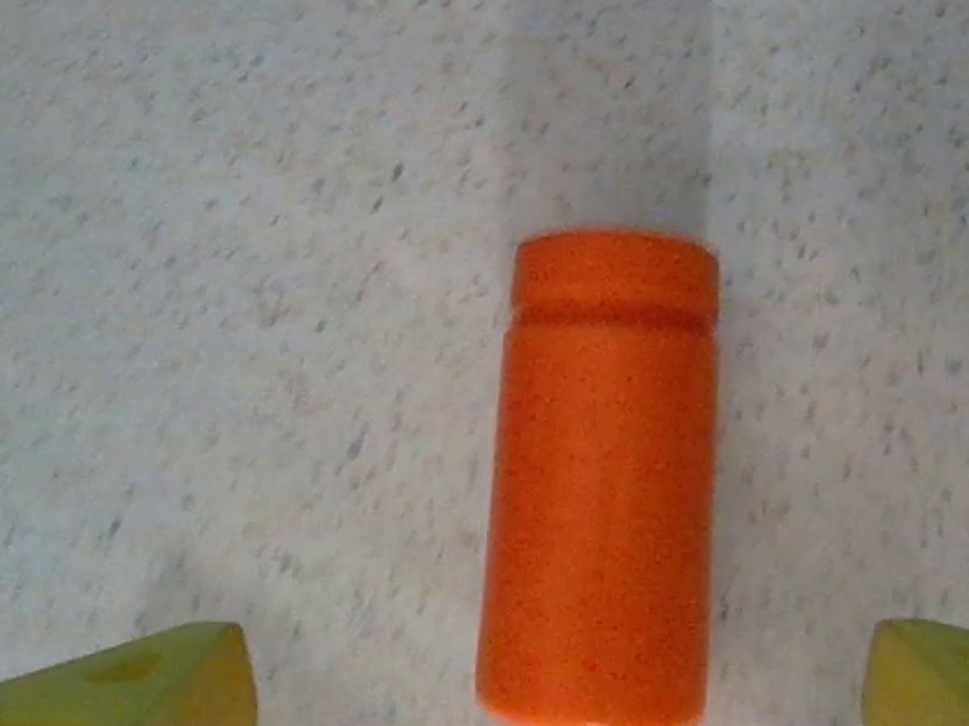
> how much do we shift the wrist sideways to center the fingers on the orange bottle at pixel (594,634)
Answer in centimeters.
right 0.9 centimeters
> Along the approach direction, how far must the gripper still advance to reach the orange bottle (centimeters)?
7.3 centimeters
